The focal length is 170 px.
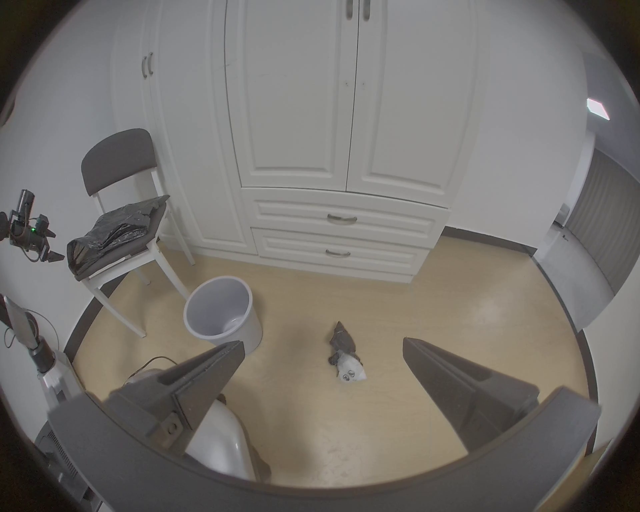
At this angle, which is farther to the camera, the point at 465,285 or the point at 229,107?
the point at 465,285

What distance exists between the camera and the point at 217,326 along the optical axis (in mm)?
602

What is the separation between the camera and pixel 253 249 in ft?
2.759

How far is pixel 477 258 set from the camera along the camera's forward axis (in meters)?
1.040

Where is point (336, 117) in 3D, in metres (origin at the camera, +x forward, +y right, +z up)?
(0.418, 0.048, 0.403)

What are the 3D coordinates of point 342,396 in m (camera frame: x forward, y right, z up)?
(0.481, 0.079, -0.472)

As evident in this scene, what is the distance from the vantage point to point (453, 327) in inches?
25.72

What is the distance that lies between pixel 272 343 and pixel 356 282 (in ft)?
1.612

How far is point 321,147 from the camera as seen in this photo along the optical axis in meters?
0.486

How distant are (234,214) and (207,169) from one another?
227mm

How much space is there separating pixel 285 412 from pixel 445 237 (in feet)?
5.004

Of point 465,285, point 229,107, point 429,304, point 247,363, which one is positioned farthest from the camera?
point 465,285

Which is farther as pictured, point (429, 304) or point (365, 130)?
point (429, 304)

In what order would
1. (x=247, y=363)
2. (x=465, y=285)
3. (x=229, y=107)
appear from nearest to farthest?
(x=229, y=107) → (x=247, y=363) → (x=465, y=285)

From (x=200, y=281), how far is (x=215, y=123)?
76.2 centimetres

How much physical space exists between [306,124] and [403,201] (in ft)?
1.322

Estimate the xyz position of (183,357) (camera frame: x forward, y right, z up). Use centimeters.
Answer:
(52.4, -55.5, -41.1)

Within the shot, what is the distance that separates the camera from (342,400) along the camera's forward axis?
472 millimetres

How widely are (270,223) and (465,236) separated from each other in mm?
1505

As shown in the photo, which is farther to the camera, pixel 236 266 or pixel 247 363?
pixel 236 266

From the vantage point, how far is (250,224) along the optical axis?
72.4cm

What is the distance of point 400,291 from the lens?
0.814 meters

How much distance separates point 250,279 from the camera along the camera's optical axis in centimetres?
85.2
